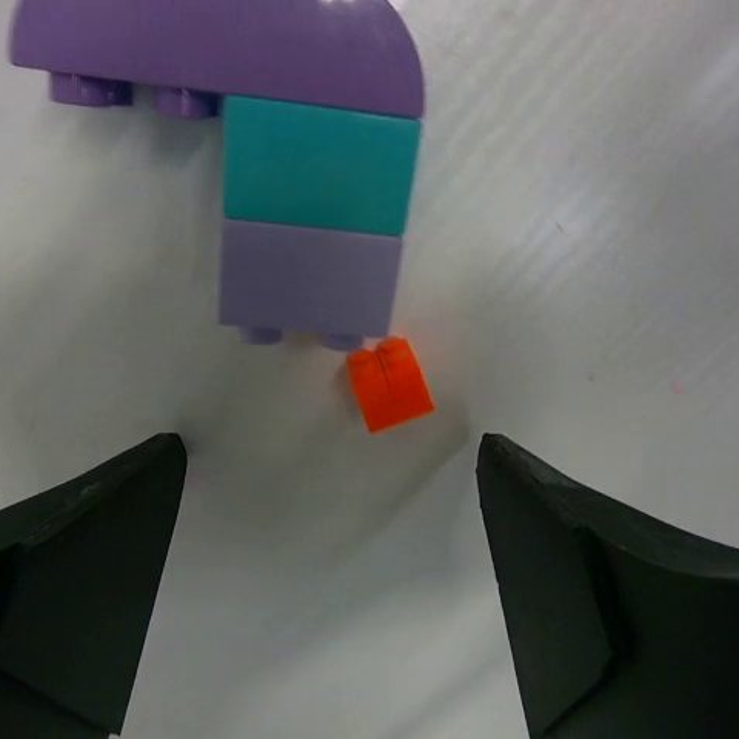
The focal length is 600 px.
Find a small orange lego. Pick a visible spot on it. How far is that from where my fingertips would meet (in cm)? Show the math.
Where the fingertips would meet: at (326, 444), depth ≈ 14.9 cm
Small orange lego: at (393, 393), depth ≈ 13.6 cm
Ahead = object depth - fingertip depth = 13.6 - 14.9 = -1.3 cm
Right of the fingertips ≈ 1.5 cm
Down from the fingertips ≈ -1.3 cm
Distance = √(ahead² + right² + down²) = √((-1.3)² + 1.5² + (-1.3)²) = 2.4 cm
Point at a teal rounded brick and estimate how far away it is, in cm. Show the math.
Location: (307, 165)
Edge pixels: (225, 156), (413, 176)
Apparent size = √((413 - 225)² + (176 - 156)²) = 189 px
True size ≈ 3.1 cm
Distance from the camera = focal length · true size / apparent size = 600 · 3.1 / 189 = 9.8 cm
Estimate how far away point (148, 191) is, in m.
0.13
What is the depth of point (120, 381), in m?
0.14
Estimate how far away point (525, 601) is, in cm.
10.7
